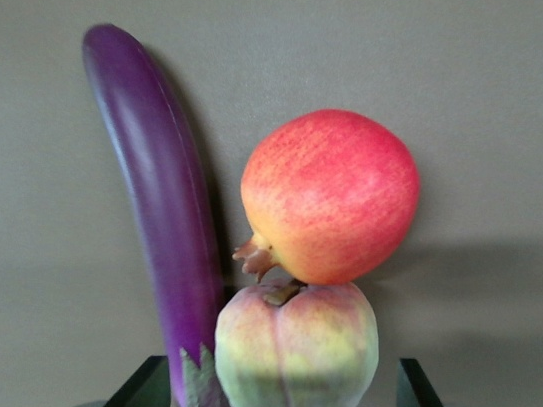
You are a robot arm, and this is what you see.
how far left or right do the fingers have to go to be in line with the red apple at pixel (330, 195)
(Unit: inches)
0.7 in right
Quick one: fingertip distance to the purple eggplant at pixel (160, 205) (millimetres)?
97 mm
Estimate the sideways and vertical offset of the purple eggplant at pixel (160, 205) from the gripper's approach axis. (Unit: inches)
2.5 in left, 2.6 in up
